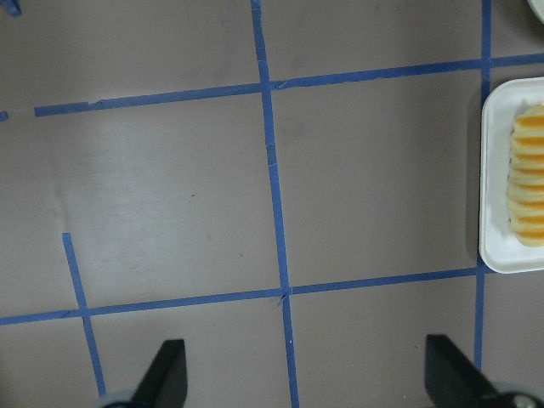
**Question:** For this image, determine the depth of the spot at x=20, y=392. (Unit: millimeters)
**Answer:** 499 mm

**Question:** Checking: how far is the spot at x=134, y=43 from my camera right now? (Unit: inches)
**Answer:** 15.9 in

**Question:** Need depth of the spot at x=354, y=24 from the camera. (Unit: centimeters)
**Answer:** 40.4 cm

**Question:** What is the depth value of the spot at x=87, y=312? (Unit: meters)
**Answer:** 0.475 m

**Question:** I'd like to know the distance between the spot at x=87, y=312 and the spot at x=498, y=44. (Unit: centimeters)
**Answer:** 55.2 cm

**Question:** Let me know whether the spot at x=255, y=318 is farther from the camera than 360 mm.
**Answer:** yep

